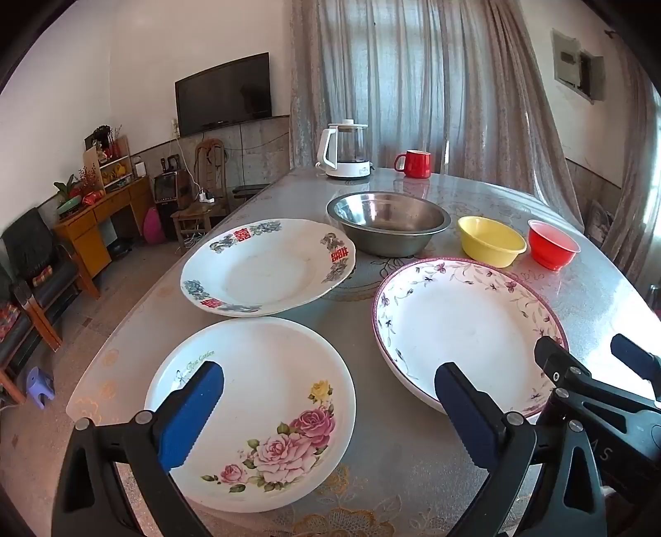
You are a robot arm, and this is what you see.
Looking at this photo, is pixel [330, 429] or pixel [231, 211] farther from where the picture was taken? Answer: Pixel [231, 211]
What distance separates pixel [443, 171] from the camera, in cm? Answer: 163.3 cm
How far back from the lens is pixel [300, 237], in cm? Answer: 33.4 cm
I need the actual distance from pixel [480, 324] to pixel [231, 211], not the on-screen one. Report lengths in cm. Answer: 235.2 cm
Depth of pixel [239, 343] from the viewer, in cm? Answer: 20.0 cm
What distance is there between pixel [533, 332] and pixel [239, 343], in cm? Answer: 29.1 cm
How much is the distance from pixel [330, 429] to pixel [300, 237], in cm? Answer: 25.0 cm
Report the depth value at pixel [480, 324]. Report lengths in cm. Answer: 22.2 cm
